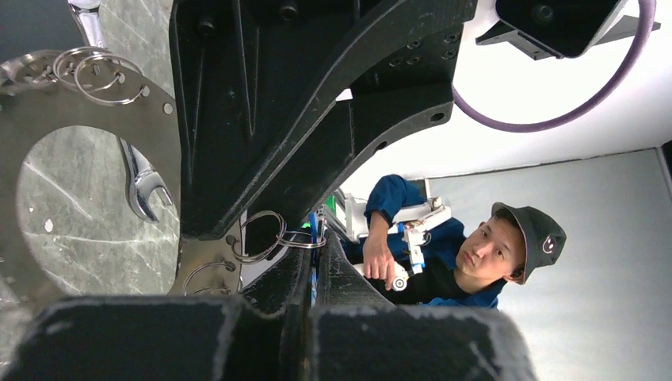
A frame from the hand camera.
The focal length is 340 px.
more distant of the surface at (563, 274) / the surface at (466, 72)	surface at (563, 274)
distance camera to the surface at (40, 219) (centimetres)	23
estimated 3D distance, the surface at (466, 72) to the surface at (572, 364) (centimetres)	205
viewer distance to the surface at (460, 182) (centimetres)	268
